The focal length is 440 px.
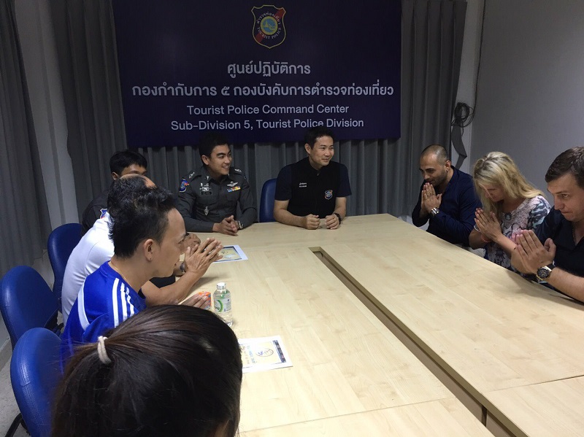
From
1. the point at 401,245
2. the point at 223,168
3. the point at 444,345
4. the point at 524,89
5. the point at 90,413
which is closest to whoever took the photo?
the point at 90,413

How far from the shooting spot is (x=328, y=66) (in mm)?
3725

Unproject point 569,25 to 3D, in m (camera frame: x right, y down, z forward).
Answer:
(1.97, -1.37, 3.10)

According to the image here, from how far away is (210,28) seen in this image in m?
3.44

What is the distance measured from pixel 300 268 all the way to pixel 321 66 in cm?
223

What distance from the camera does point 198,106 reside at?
354 cm

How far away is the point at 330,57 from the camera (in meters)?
3.71

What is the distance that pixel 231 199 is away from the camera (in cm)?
308

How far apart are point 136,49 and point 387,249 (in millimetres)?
2459

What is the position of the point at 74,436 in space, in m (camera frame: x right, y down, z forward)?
(-0.25, 0.25, 0.50)

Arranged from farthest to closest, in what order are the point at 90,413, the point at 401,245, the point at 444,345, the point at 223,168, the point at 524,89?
the point at 524,89
the point at 223,168
the point at 401,245
the point at 444,345
the point at 90,413

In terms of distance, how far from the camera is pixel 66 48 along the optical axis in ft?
10.7

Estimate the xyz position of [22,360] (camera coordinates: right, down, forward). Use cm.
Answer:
(-63, 33, 102)

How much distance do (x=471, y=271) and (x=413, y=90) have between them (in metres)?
2.45

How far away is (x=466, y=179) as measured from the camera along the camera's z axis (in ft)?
9.21

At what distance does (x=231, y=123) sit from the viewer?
363 centimetres

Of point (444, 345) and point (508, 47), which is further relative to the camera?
point (508, 47)

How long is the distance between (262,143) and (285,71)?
63 centimetres

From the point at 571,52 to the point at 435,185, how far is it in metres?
1.41

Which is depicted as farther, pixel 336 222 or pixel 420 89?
pixel 420 89

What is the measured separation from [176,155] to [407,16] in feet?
7.67

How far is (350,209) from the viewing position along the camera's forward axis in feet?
13.4

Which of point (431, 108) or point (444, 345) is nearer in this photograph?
point (444, 345)
